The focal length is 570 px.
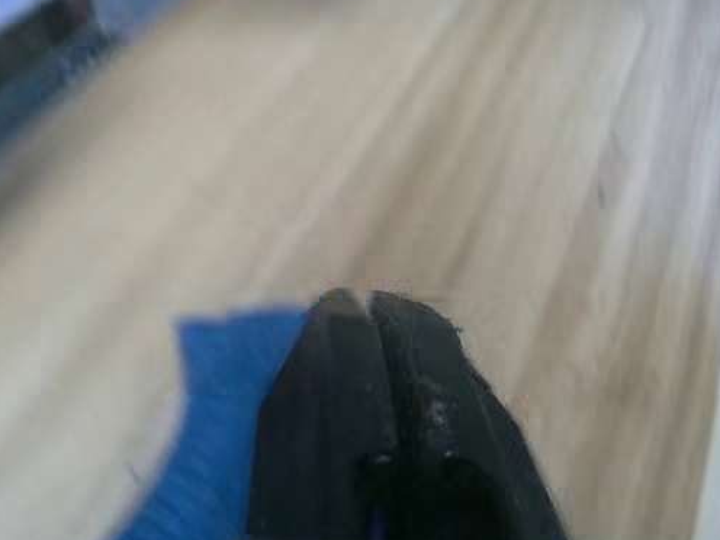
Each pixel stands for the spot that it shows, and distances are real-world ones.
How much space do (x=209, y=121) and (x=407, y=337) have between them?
0.440 feet

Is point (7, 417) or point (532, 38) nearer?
point (7, 417)

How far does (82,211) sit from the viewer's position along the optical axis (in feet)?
0.518

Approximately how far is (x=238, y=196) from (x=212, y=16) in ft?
0.299

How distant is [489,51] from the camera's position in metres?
0.219

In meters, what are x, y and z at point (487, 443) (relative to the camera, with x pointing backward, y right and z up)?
(-0.065, 0.014, -0.019)

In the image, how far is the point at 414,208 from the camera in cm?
17.1

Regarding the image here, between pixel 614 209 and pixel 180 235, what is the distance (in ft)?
0.416

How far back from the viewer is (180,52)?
0.664 feet

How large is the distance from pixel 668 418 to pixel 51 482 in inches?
5.48

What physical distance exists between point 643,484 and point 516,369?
0.117 ft

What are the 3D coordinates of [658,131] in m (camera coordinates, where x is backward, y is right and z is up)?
(-0.197, 0.099, 0.046)

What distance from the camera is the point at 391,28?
222mm

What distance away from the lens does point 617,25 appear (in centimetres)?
23.4

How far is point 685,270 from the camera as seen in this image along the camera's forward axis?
16.3cm

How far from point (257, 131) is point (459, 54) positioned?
3.35 inches

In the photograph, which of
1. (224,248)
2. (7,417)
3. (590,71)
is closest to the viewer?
(7,417)

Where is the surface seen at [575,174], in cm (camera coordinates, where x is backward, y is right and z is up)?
(-18.3, 6.6, 3.0)

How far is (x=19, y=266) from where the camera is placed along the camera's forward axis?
0.479ft

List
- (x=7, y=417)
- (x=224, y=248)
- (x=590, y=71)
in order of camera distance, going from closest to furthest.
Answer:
(x=7, y=417) → (x=224, y=248) → (x=590, y=71)

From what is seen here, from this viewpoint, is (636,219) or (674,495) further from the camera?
(636,219)

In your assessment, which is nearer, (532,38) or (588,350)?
(588,350)

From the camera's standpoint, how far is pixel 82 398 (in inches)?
5.02
